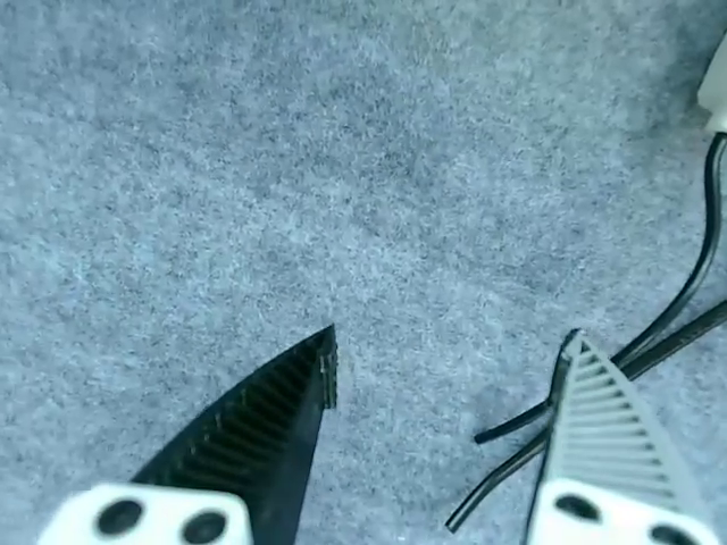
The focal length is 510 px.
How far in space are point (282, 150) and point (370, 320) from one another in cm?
6.3

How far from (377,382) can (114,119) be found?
0.122 meters

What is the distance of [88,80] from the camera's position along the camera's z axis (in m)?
0.162

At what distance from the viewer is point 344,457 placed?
18.7 cm

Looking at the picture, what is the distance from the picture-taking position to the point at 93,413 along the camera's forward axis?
19.1 cm

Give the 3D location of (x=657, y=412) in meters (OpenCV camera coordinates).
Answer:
(0.099, 0.047, 0.173)

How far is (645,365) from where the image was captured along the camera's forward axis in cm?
16.6

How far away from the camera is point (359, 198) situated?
0.541ft

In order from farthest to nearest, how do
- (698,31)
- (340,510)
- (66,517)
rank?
(340,510) > (698,31) > (66,517)

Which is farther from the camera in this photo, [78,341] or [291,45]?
[78,341]

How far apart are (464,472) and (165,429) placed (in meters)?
0.110

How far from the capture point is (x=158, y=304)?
0.179 metres

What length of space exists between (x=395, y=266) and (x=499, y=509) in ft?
0.319

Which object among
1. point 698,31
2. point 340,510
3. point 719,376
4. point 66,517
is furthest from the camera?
point 340,510

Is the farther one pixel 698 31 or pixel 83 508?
pixel 698 31

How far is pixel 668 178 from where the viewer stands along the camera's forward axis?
0.156 meters

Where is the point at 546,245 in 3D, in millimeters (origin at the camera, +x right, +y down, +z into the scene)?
(58, -9, 163)

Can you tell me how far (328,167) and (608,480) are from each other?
4.60 inches

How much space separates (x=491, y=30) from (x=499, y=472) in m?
0.143

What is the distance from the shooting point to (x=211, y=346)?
18.1 cm

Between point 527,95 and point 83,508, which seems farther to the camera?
point 527,95

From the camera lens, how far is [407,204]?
0.538ft

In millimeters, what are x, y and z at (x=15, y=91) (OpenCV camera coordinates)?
(-112, -59, 165)
